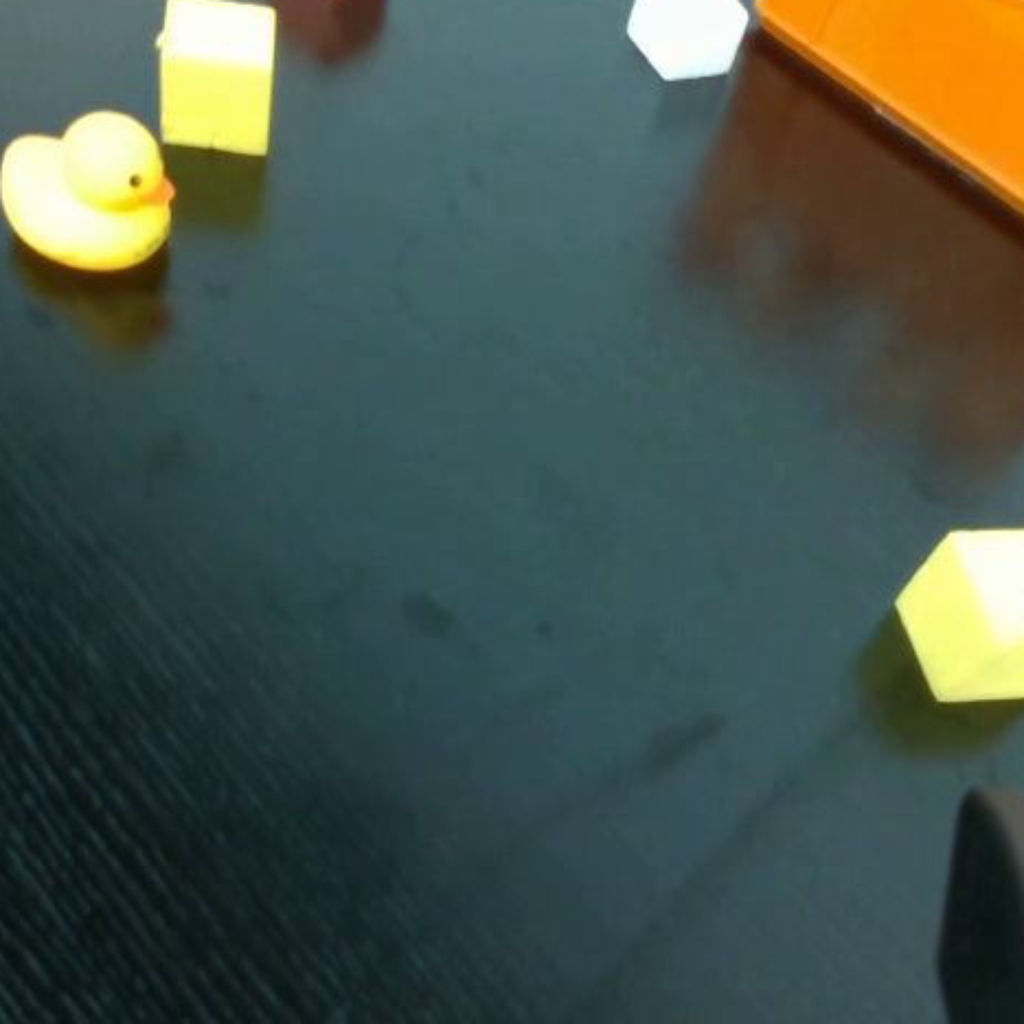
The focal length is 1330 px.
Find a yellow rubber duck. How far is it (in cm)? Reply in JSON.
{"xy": [86, 187], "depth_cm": 39.3}
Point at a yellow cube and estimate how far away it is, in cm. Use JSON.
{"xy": [994, 608], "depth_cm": 36.2}
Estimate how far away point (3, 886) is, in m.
0.294
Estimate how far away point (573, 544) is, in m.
0.388
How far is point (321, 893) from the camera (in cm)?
30.9
